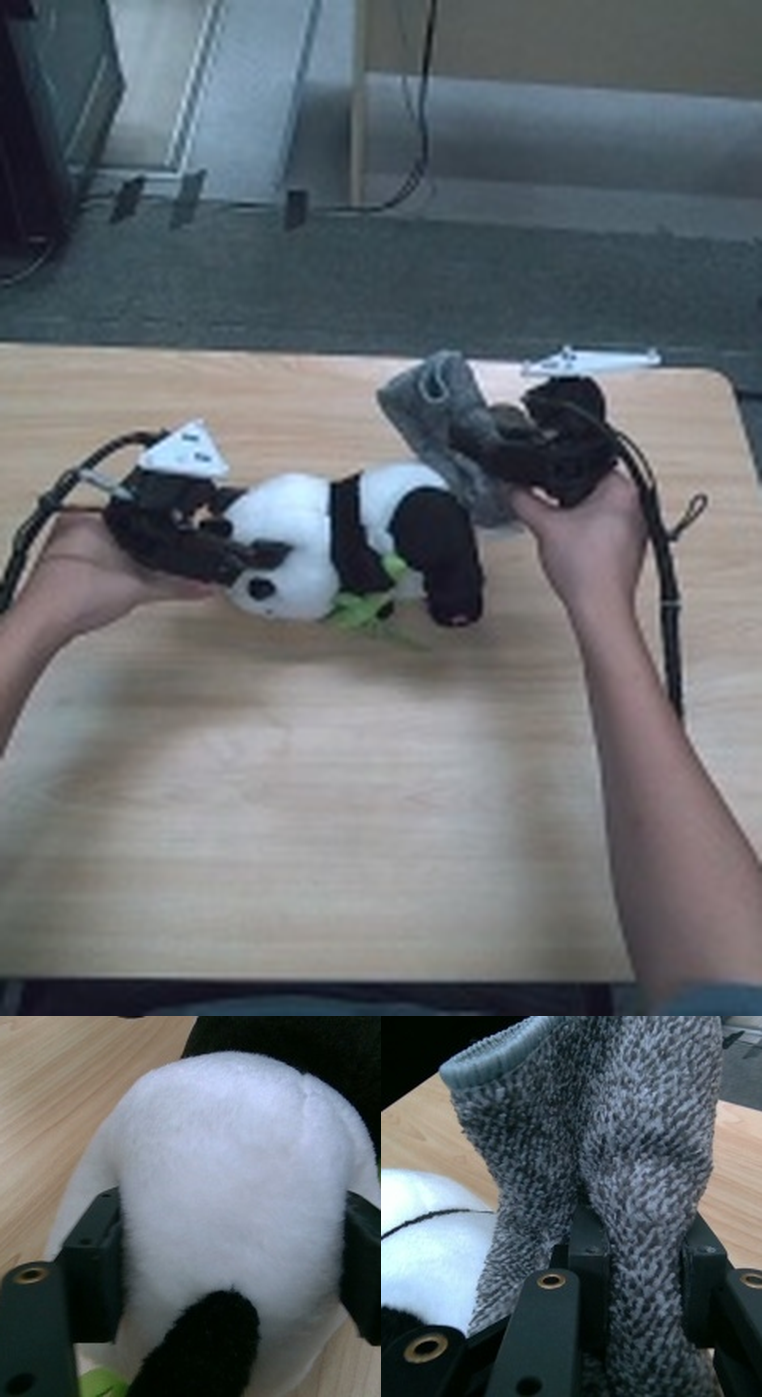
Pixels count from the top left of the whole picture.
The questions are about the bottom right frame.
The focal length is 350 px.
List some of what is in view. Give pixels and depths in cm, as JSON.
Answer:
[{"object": "limp grey sock", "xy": [626, 1135], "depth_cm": 7.9}]

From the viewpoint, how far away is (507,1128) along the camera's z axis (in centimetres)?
8.5

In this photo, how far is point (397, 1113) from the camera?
0.486 metres

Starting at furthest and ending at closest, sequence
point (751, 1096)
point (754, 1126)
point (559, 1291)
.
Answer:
point (751, 1096) → point (754, 1126) → point (559, 1291)

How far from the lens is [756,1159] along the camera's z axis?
0.268m

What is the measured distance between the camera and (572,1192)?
95mm

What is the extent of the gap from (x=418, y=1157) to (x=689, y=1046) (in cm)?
38.7

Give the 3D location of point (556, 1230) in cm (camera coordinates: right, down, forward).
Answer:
(-0.4, 0.7, 9.7)

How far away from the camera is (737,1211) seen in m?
0.246

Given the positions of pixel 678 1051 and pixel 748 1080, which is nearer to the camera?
pixel 678 1051

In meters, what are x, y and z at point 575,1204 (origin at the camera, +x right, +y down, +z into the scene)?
(0.001, -0.001, 0.097)

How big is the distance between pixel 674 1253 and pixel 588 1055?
0.053 m

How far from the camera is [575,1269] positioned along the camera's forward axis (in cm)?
7.6

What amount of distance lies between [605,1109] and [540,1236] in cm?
3.9

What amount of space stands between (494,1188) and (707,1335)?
28.8 centimetres

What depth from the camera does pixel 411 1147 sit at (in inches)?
16.77

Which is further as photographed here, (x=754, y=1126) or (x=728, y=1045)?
(x=728, y=1045)

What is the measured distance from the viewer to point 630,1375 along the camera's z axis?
0.251 ft
